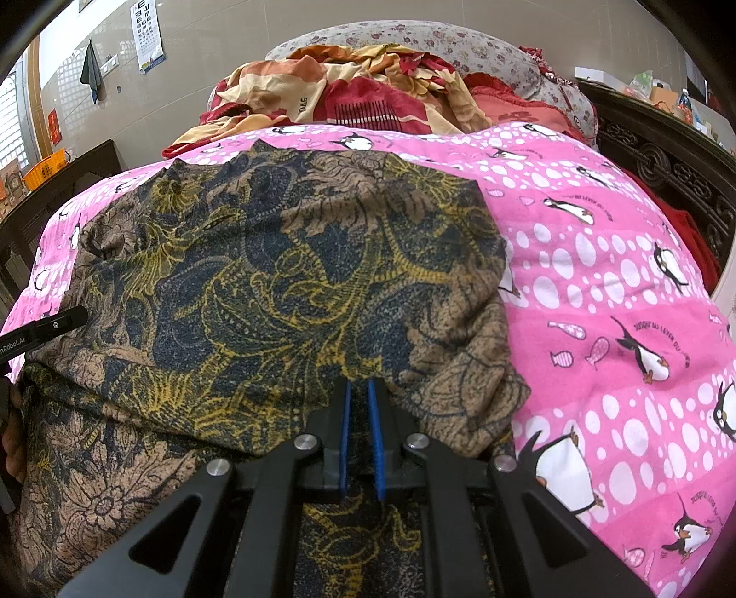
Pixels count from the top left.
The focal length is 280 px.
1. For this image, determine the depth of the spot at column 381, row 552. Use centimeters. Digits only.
7.5
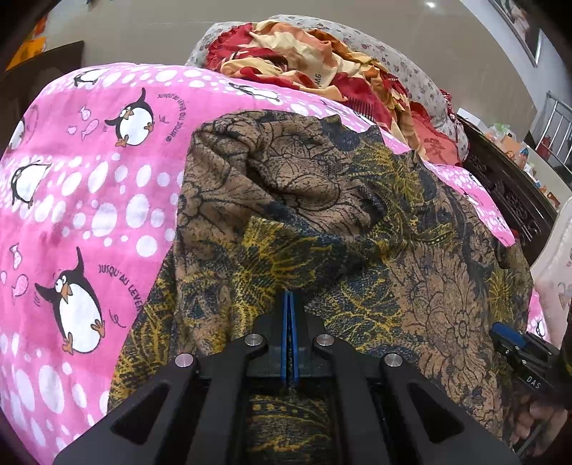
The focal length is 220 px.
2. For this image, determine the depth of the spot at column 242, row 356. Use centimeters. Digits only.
6.6
